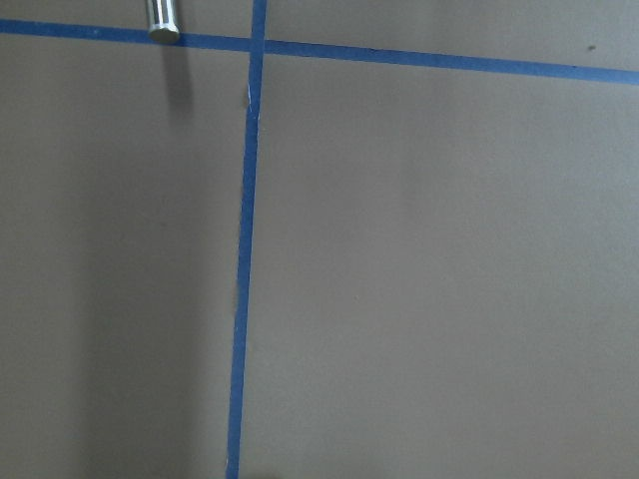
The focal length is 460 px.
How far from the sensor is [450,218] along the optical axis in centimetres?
36.1

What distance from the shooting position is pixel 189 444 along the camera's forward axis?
1.177ft

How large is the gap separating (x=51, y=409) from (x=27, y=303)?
0.273 ft

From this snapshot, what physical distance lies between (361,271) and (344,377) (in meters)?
0.085

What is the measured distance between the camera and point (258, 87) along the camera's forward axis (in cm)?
34.7

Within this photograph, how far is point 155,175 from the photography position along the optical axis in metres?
0.346

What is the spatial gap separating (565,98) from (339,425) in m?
0.313

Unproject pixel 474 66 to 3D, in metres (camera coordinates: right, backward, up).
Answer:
(0.119, -0.356, 0.132)

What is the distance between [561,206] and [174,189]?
30.2 cm

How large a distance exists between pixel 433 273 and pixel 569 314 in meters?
0.117

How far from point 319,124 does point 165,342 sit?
20.5cm

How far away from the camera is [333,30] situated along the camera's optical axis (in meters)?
0.348

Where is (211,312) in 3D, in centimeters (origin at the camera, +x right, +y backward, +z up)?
(-8.4, -35.4, -5.8)

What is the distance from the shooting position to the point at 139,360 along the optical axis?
0.353 m

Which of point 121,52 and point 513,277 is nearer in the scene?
point 121,52

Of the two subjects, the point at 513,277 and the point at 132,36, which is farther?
the point at 513,277

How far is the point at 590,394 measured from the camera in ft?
1.235

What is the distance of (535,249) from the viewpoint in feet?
1.204

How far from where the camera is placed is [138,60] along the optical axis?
13.42 inches

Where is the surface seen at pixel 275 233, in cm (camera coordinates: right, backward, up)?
(-3.5, -35.4, 0.4)
